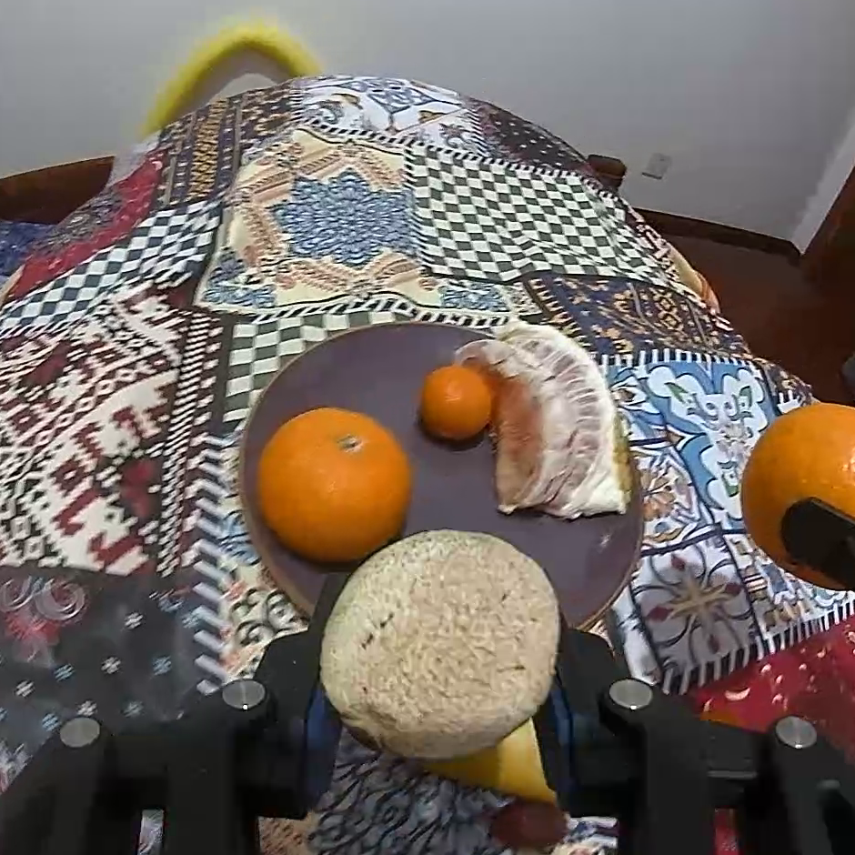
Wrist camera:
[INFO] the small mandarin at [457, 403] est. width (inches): 1.5
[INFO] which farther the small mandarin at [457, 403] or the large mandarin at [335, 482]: small mandarin
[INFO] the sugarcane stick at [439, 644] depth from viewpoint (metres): 0.087
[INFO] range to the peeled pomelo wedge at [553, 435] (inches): 10.0
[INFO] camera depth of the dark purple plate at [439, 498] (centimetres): 26.6
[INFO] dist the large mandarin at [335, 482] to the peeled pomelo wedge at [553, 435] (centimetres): 10.5
